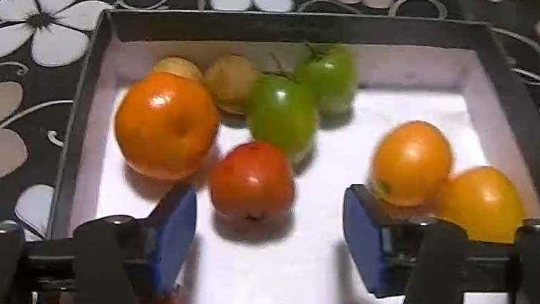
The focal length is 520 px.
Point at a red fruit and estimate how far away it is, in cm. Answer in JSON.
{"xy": [250, 180], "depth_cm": 17.0}
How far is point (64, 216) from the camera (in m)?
0.15
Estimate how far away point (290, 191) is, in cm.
17.9
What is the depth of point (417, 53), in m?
0.23
